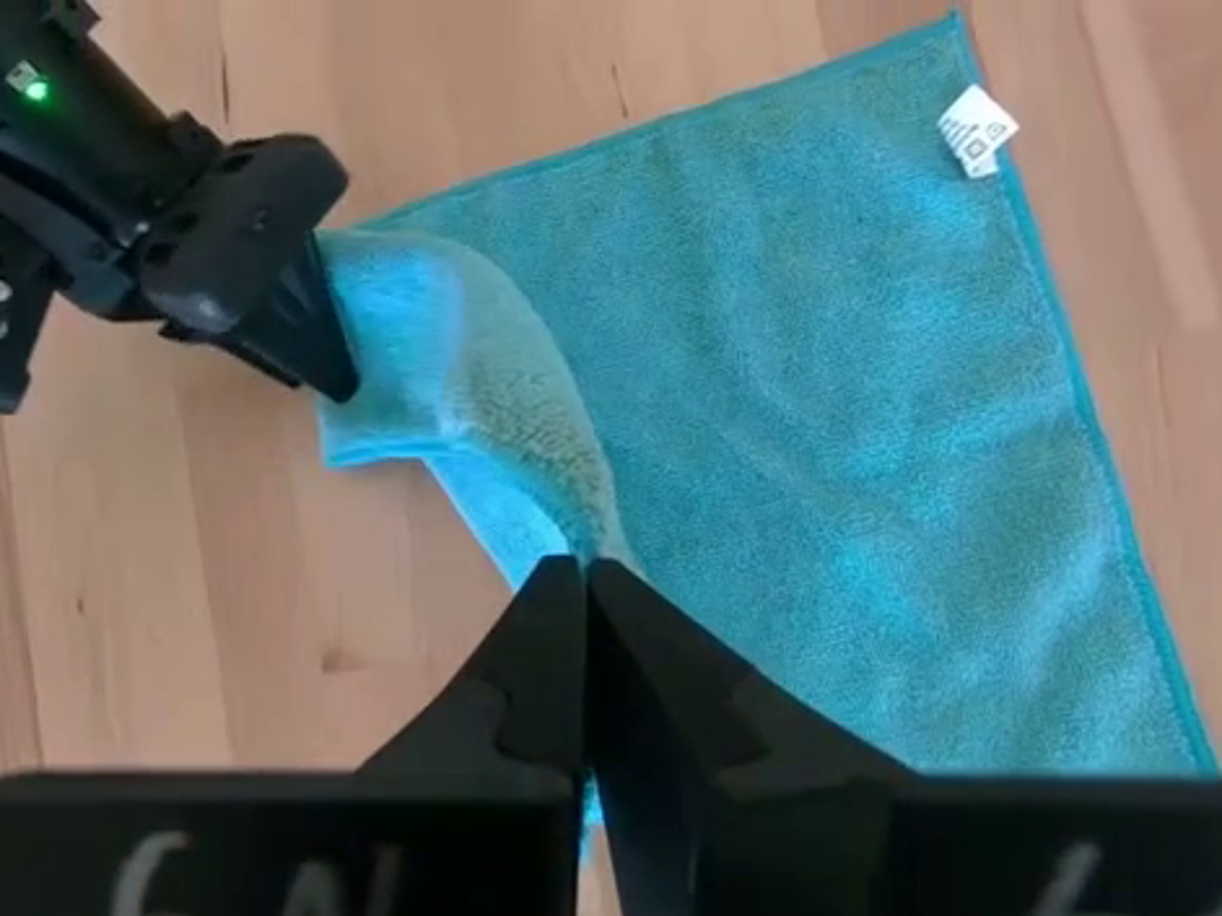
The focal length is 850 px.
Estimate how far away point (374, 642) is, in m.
0.337
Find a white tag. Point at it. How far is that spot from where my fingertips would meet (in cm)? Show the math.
Where the fingertips would meet: at (585, 609), depth: about 10.9 cm
White tag: at (971, 123), depth: about 28.4 cm
Forward = object depth - fingertip depth = 28.4 - 10.9 = 17.5 cm
Right of the fingertips: about 14.8 cm
Down from the fingertips: about -13.5 cm
Total distance = sqrt(forward^2 + right^2 + down^2) = sqrt(17.5^2 + 14.8^2 + (-13.5)^2) = 26.6 cm
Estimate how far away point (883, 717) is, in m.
0.286
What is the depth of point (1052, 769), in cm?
27.4
